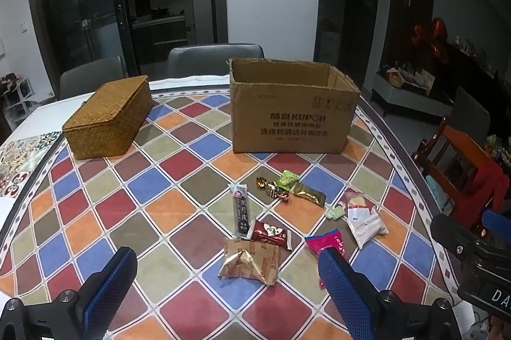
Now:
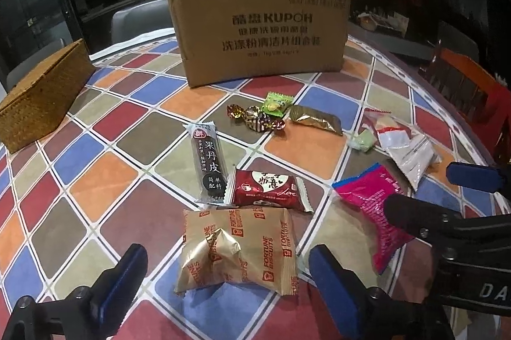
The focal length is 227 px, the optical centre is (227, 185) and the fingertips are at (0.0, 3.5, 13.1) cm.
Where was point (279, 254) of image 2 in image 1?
[269, 267]
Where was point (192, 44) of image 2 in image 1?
[241, 127]
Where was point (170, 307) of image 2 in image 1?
[209, 286]
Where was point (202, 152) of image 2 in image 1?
[238, 206]
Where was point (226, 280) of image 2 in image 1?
[241, 276]
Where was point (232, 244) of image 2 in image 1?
[248, 258]
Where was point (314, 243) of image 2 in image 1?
[289, 266]
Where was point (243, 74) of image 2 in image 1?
[271, 149]
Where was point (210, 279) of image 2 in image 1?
[234, 273]
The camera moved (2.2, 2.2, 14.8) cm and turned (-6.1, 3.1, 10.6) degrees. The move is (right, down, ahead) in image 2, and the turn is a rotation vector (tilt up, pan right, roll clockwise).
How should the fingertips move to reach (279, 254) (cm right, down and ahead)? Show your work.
Match in image 1: (269, 267)
Lens distortion: too large to triangulate
Depth by eye ≈ 12.4 cm
Right of the camera ≈ 3.0 cm
Down from the camera ≈ 4.0 cm
Offset = (right, down, depth) − fingertips = (3.0, 4.0, 12.4) − (0.0, 3.5, 13.1) = (3.0, 0.5, -0.7) cm
Between the fingers? maybe
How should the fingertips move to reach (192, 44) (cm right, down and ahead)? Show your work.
Match in image 1: (241, 127)
Lens distortion: too large to triangulate
Depth by eye ≈ 22.6 cm
Right of the camera ≈ -4.0 cm
Down from the camera ≈ -16.6 cm
Offset = (right, down, depth) − fingertips = (-4.0, -16.6, 22.6) − (0.0, 3.5, 13.1) = (-4.0, -20.1, 9.5) cm
Between the fingers? no
